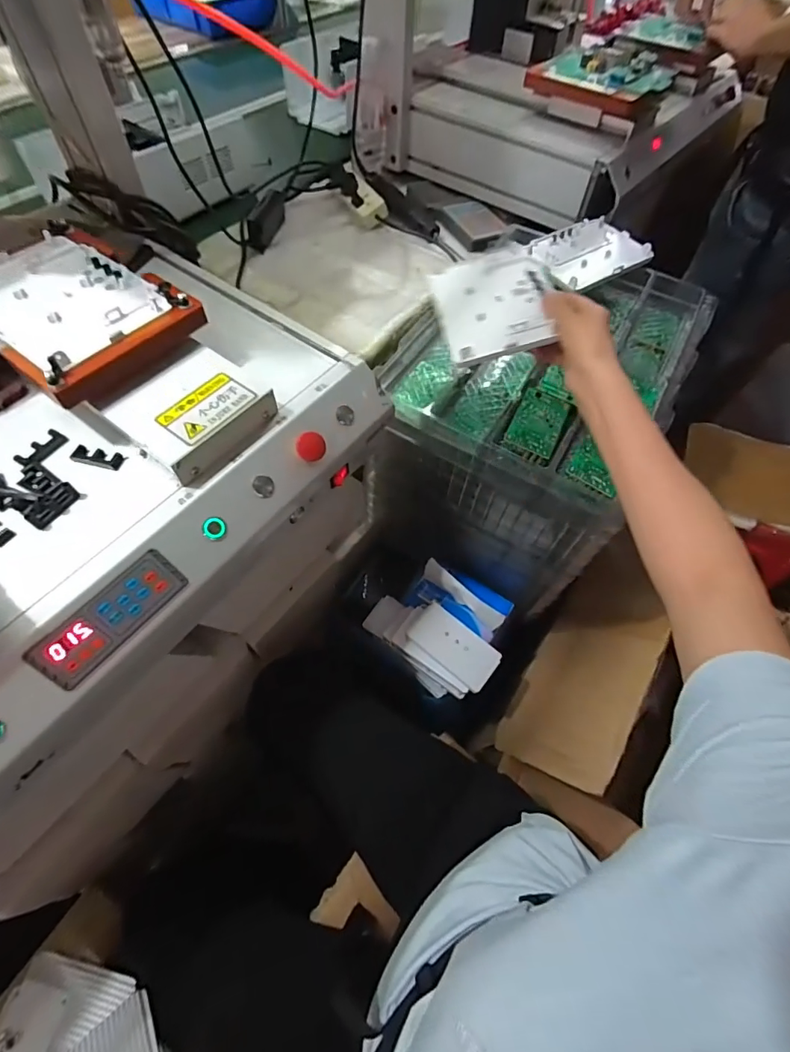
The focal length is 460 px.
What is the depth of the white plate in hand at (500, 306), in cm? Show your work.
Endpoints: (437, 317), (556, 285)
Physical span ≈ 14.7 cm
Span in the image = √((556 - 437)² + (317 - 285)²) = 123 px
Distance = focal length · physical span / span in the image = 460 · 14.7 / 123 = 55.0 cm
